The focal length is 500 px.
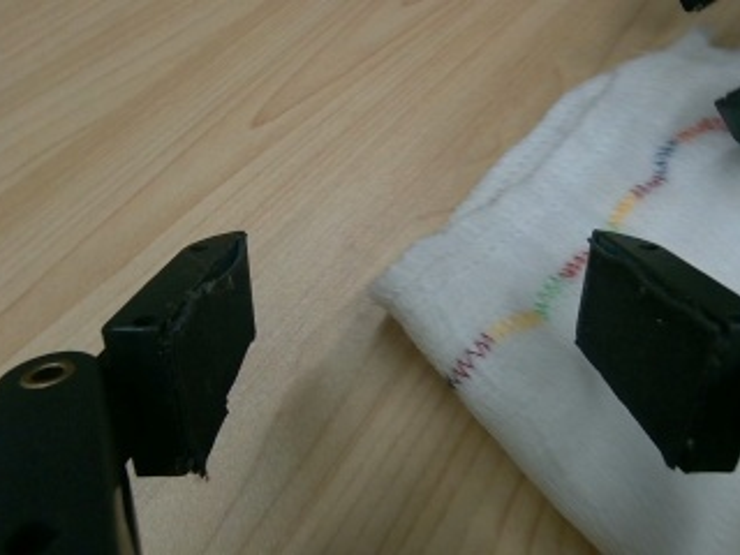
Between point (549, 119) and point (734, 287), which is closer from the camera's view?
point (734, 287)

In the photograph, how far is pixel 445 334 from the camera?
103 millimetres

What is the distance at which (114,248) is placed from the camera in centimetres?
14.3

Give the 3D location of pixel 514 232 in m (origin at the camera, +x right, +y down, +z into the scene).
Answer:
(0.035, -0.011, 0.121)

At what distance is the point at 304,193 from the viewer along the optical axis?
150 mm

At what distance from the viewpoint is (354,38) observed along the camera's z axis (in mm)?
178

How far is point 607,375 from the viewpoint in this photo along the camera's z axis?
9.0 centimetres

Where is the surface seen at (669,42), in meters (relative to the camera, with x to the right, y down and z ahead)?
(0.106, -0.083, 0.174)

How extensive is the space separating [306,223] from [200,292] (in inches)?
2.70

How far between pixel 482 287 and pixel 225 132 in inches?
3.93

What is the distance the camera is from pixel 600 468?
10.3cm

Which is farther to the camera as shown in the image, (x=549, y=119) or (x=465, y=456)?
(x=549, y=119)

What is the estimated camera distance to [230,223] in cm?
14.6

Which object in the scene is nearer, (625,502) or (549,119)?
(625,502)

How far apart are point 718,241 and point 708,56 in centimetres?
8.2

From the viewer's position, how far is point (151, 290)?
0.08m

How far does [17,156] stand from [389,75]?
4.78 inches
